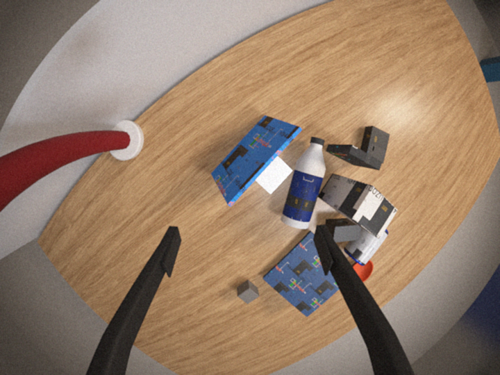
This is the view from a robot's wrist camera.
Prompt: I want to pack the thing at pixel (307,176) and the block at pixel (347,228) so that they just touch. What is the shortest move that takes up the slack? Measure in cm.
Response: 6 cm

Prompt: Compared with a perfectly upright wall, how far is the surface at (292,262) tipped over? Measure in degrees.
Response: 70 deg

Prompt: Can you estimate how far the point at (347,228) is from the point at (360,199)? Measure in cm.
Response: 14 cm

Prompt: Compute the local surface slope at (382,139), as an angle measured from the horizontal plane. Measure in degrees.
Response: 0 deg

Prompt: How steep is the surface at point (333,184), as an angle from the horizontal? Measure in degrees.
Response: 90 deg

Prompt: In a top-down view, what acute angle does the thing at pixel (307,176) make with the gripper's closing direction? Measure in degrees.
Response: 76 deg

